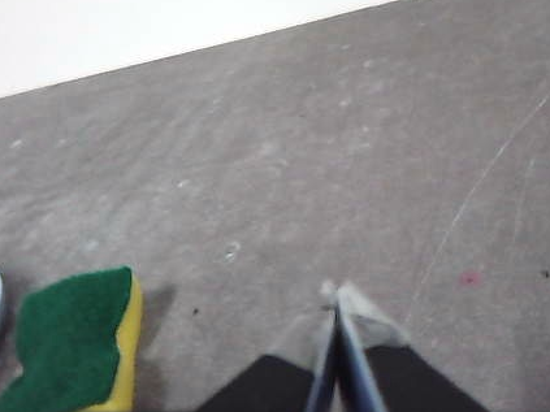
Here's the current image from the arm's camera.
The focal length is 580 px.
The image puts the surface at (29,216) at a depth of fifty-four centimetres.
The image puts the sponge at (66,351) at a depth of thirty-one centimetres.
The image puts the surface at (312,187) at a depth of forty-two centimetres.
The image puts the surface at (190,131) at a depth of fifty-nine centimetres.
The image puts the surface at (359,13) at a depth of seventy-three centimetres.
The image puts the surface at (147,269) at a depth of forty-one centimetres.
